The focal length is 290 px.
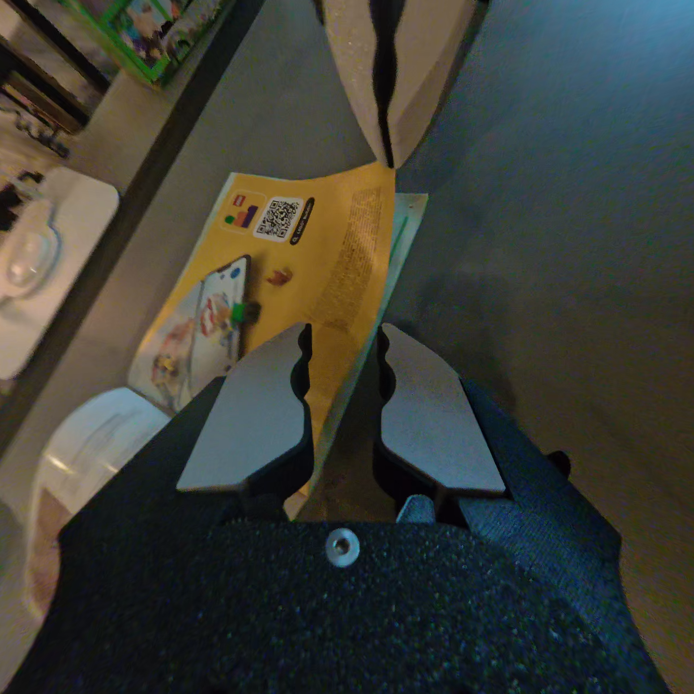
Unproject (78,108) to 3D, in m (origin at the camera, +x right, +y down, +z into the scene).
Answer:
(-1.201, -1.066, 1.303)

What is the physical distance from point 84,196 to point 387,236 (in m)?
0.36

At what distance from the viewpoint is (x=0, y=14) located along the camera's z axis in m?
2.50

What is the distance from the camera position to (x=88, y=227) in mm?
305

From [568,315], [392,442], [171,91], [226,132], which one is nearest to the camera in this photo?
[392,442]

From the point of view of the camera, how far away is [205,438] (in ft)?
0.24

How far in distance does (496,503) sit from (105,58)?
3.21 meters

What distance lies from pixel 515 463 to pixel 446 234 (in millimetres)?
150

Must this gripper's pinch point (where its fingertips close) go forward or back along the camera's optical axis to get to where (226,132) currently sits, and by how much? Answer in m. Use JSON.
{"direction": "forward", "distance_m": 0.128}

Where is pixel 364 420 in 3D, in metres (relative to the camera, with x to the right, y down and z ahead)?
(0.010, 0.043, 0.171)

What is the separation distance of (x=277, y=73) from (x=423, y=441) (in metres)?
0.35

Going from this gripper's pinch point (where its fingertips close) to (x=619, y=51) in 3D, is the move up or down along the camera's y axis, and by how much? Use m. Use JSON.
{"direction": "up", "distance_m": 0.166}

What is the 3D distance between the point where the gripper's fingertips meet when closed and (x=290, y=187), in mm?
150

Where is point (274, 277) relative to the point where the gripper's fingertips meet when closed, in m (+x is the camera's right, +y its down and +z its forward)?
(-0.051, -0.042, 0.068)

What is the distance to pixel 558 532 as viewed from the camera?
5.6 cm

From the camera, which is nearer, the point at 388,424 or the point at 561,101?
the point at 388,424

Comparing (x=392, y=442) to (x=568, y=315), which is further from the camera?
(x=568, y=315)

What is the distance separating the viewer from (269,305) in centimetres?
20.8

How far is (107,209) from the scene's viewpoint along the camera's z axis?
30.1 centimetres

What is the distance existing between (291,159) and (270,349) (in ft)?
0.66

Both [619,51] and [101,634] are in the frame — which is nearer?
[101,634]

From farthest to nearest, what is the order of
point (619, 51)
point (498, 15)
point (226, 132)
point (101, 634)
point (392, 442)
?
point (226, 132)
point (498, 15)
point (619, 51)
point (392, 442)
point (101, 634)

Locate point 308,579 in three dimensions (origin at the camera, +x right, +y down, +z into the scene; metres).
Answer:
(-0.006, 0.036, 0.045)

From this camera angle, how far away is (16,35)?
2.53m

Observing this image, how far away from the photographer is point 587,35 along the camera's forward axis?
0.593 ft

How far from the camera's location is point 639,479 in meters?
0.13

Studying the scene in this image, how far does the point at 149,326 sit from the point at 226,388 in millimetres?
211
